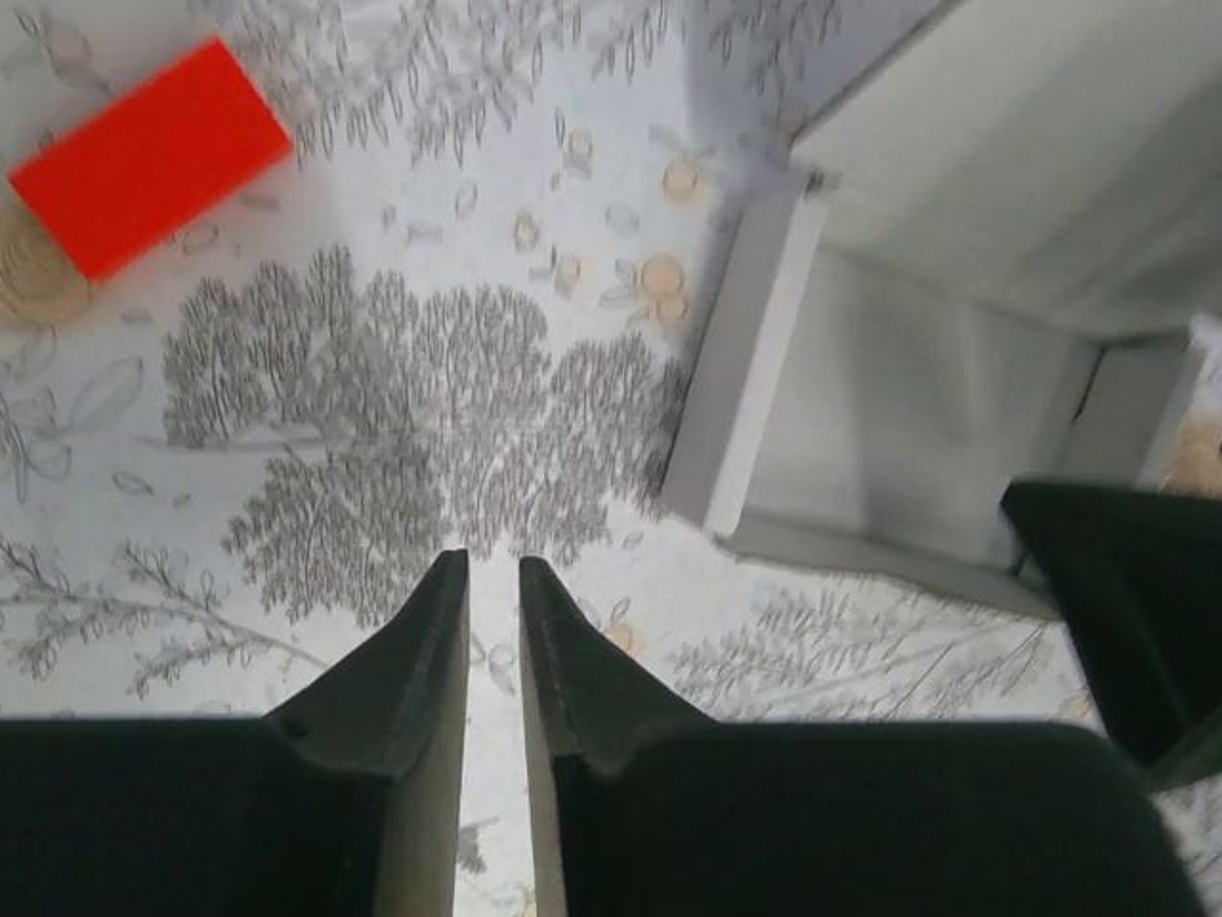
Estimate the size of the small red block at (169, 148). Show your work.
Physical size ≈ 4.9 cm
Endpoints: (50, 230), (254, 91)
Size in the image = √((254 − 50)² + (230 − 91)²) = 247 px
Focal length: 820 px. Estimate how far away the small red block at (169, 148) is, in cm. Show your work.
Distance = focal length × physical size / size in the image = 820 × 4.9 / 247 = 16.3 cm
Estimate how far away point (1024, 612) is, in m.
0.229
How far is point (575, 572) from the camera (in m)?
0.216
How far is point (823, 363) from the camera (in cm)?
22.1
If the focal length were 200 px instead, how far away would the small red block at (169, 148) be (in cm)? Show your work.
Distance = focal length × physical size / size in the image = 200 × 4.9 / 247 = 4.0 cm
